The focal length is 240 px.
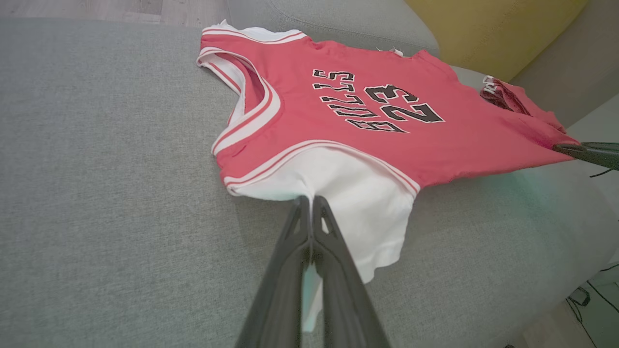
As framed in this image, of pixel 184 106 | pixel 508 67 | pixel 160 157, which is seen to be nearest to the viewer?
pixel 160 157

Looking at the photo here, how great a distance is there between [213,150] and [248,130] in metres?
0.035

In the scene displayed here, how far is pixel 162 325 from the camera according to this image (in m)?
0.143

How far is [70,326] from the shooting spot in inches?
5.05

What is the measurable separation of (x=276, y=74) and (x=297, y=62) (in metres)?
0.053

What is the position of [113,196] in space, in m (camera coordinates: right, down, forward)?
(-0.143, 0.009, 0.169)

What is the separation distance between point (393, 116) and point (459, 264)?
7.02 inches

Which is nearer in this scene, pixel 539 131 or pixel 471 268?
pixel 471 268

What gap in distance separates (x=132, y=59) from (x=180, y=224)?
20.8 centimetres

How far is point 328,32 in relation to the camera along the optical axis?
0.540 m

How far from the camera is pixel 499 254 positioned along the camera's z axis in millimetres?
256

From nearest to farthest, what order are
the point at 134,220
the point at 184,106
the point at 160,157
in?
1. the point at 134,220
2. the point at 160,157
3. the point at 184,106

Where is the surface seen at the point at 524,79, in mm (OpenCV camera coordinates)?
(746, -365, 781)

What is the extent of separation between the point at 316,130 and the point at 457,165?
15.3cm

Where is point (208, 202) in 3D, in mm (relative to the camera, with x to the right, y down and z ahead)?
(-79, 14, 186)

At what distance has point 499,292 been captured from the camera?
0.235 m

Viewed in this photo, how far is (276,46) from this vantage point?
33.3 cm

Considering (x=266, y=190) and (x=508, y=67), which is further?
(x=508, y=67)

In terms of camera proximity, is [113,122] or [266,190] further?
[113,122]

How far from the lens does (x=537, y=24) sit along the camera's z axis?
2.061ft

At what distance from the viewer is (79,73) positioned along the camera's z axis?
0.728 feet

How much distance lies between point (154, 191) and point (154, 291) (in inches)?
2.88

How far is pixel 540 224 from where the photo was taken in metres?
0.306
